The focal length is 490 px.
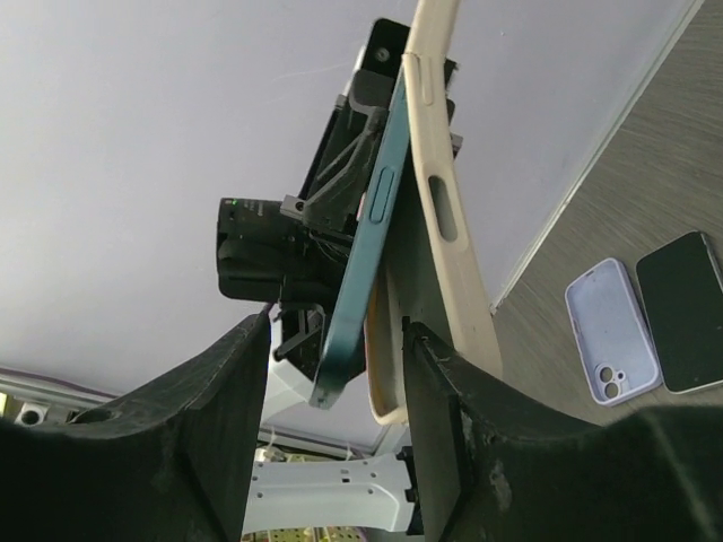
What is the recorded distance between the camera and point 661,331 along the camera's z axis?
0.462m

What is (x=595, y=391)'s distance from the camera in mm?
511

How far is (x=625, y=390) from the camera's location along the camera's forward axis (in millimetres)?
484

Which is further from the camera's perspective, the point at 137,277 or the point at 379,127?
the point at 137,277

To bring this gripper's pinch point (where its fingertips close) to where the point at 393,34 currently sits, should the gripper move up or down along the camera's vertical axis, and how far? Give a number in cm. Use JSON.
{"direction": "up", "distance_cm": 16.2}

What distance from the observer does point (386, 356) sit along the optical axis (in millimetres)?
162

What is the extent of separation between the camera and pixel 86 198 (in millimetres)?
623

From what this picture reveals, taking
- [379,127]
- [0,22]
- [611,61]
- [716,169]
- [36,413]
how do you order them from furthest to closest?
1. [36,413]
2. [611,61]
3. [0,22]
4. [716,169]
5. [379,127]

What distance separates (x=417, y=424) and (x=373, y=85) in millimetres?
206

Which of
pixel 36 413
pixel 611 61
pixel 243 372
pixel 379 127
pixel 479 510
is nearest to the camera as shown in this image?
pixel 479 510

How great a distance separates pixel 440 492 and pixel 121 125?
2.057ft

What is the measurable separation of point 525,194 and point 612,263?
21.2 centimetres

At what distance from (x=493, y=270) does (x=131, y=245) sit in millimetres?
540

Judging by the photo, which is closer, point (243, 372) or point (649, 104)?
point (243, 372)

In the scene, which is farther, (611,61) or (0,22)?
(611,61)

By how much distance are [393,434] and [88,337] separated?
0.529 meters

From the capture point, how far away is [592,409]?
0.515 meters

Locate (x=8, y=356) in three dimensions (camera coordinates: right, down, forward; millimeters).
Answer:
(-537, 130, 716)

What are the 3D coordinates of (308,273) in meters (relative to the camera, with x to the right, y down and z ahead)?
(-0.038, 0.002, 0.351)

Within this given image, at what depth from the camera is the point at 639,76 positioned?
0.622 m

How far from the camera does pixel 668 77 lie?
563 millimetres

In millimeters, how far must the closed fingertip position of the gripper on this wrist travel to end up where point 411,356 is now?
34

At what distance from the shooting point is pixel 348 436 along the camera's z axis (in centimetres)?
91.0

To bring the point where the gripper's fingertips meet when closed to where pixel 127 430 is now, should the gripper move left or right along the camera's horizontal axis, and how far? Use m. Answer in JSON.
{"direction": "left", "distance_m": 0.020}

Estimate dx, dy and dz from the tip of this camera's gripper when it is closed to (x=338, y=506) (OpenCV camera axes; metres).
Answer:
(-0.015, 0.215, 0.329)

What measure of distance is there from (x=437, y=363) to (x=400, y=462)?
0.461m

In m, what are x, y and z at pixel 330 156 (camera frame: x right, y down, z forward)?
(-0.017, -0.061, 0.259)
